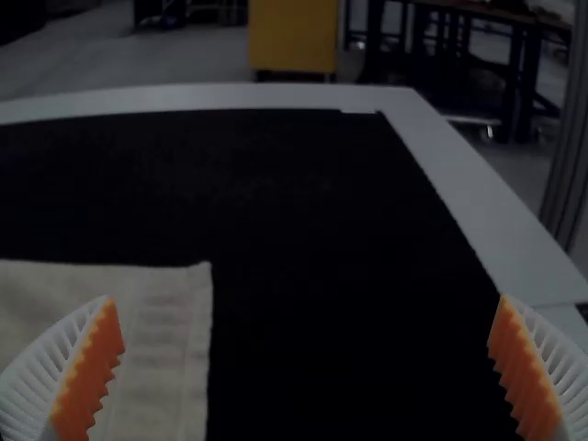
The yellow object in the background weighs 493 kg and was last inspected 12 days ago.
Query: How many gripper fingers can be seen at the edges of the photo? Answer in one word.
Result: Two
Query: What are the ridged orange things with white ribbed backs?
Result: Gripper fingers
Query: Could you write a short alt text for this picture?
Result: A robot gripper's view of a dark work surface with a pale cloth on it, in a dim workshop.
Query: depth check: the spot at pixel (503, 213) vs the towel near (163, 344), which is farther
Result: the spot at pixel (503, 213)
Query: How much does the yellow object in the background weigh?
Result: 493 kg
